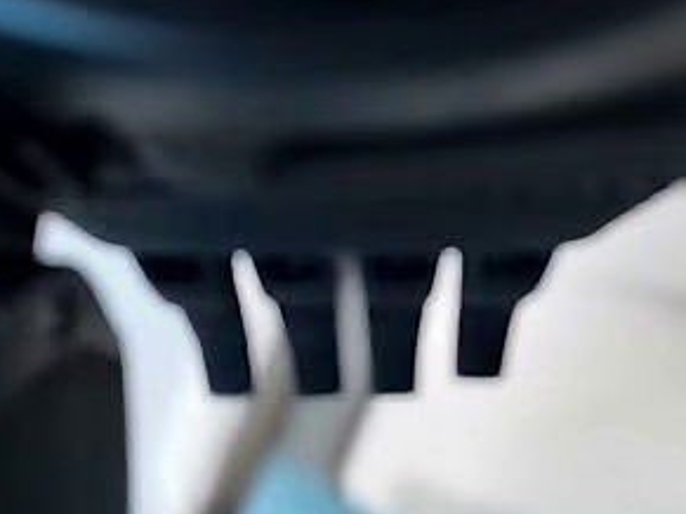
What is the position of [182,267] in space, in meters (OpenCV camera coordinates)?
(-0.022, 0.002, 0.101)

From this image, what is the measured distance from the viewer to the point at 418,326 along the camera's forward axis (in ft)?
0.36

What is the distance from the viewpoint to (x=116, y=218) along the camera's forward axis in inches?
2.84

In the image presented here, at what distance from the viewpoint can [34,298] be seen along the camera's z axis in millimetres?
74

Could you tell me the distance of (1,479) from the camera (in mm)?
72

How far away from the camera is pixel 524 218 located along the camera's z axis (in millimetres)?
73

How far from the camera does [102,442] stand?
3.26 inches

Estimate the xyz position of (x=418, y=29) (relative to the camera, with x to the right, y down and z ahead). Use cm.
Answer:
(0.6, -1.6, 5.5)

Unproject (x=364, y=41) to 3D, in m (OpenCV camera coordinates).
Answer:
(0.002, -0.015, 0.056)

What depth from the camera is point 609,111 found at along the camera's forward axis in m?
0.06

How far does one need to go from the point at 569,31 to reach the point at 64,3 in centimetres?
3.6

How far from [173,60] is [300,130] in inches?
0.44

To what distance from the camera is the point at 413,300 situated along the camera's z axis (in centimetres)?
10.5

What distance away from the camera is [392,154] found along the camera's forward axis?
0.06 metres

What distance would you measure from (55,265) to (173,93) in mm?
27
